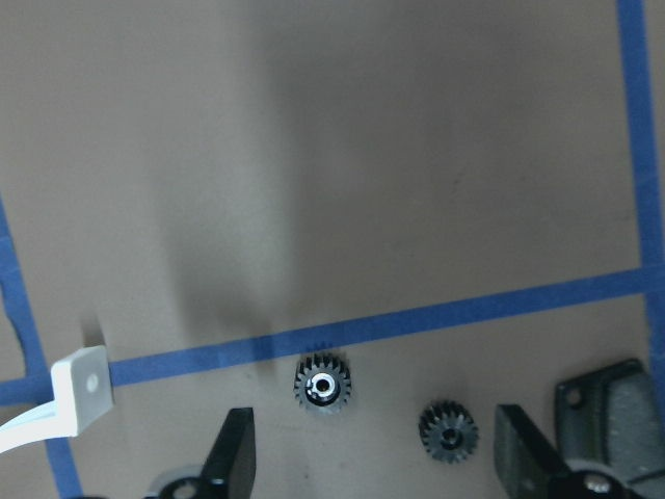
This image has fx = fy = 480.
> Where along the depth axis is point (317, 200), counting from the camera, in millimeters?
About 180 mm
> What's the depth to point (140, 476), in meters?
About 0.192 m
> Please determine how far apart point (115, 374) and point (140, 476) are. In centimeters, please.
About 4.3 cm
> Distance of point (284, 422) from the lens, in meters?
About 0.192 m
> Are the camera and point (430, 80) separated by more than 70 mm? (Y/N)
Y
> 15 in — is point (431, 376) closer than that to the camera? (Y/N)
Y
